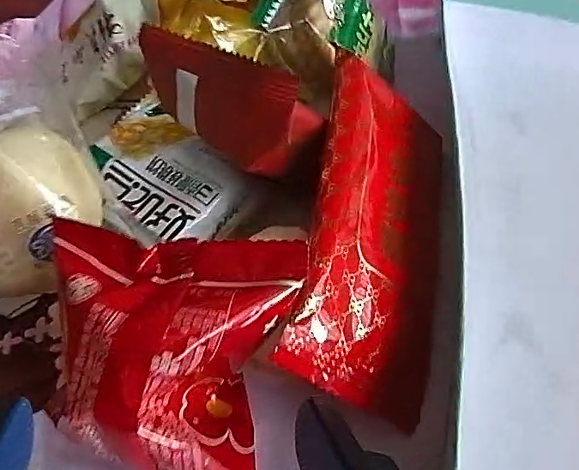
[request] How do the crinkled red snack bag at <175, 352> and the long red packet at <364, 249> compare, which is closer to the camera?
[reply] The crinkled red snack bag is closest.
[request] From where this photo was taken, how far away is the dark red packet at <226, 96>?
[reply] Roughly 0.145 m from the viewpoint.
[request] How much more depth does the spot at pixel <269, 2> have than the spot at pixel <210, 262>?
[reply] 0.071 m more distance.
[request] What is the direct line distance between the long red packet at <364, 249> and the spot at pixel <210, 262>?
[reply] Roughly 0.045 m in a straight line.
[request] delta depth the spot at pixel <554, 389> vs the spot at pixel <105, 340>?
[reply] About 0.039 m further away.
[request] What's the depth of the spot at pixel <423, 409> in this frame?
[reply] 0.152 m.
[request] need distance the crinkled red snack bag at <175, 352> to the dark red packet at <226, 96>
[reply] Best guess: 0.073 m.
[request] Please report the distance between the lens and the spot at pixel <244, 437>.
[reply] About 0.131 m from the camera.
